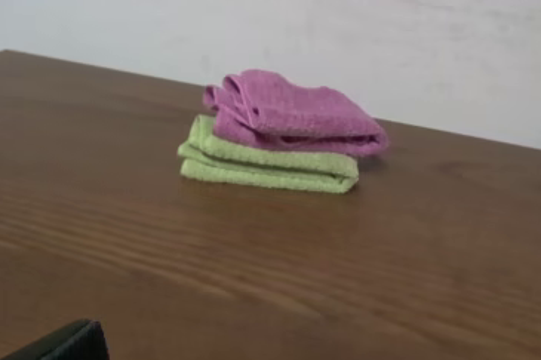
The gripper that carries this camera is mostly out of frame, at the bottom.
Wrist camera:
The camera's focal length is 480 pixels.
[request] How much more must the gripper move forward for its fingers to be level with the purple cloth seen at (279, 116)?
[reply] The purple cloth seen at (279, 116) is 326 mm ahead.
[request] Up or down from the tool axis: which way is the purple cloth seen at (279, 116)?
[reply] In the tool frame, the vertical direction toward the purple cloth seen at (279, 116) is down.
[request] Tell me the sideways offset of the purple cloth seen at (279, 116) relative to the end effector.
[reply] 38 mm left or so.
